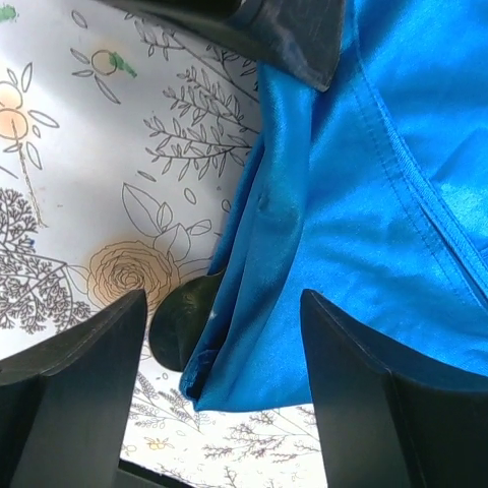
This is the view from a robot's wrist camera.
Along the approach vector, what's the offset from the TCP to the spoon? Answer in m. Leave out the unit.
Answer: 0.009
Along the approach vector, what's the offset from the TCP to the blue cloth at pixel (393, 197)? Answer in m. Leave out the unit.
Answer: 0.036
Tell me whether the blue cloth sits left of the fingers.
Answer: no
How much do the fingers need to go left or right to get in line with the spoon? Answer in m.
Answer: left 0.020
